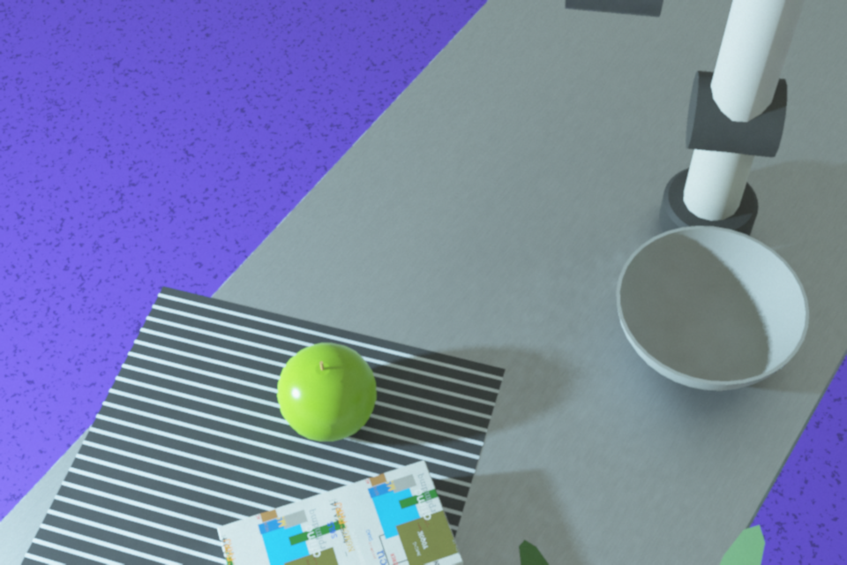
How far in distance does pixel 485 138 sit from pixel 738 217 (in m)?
0.260

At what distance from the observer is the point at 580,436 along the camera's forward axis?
968mm

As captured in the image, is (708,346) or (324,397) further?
(708,346)

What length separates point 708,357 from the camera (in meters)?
1.002

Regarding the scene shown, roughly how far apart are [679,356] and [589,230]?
154 mm

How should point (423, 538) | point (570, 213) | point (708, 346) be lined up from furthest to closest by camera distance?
1. point (570, 213)
2. point (708, 346)
3. point (423, 538)

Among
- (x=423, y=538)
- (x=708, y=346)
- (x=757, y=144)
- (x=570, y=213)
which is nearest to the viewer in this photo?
(x=423, y=538)

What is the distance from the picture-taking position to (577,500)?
0.936 metres

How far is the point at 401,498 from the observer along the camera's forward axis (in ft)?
2.952

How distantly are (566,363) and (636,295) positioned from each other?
0.282 ft

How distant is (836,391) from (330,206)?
1.069 meters

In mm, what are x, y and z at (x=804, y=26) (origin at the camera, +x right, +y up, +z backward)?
(402, 271, -1232)

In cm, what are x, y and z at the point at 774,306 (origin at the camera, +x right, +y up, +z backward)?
(30.3, -2.1, -100.6)

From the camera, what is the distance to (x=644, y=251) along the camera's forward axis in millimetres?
1011

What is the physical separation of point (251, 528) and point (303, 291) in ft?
0.810

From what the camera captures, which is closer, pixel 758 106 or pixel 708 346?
pixel 758 106

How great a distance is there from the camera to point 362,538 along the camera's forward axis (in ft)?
2.893

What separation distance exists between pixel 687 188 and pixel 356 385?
1.163 ft

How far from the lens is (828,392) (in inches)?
72.52

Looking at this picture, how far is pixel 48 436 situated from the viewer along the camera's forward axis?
72.30 inches

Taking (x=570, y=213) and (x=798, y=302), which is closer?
(x=798, y=302)

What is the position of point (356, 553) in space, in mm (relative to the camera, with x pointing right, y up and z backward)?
(-50, -203, -876)

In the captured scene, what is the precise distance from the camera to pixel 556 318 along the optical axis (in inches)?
40.71
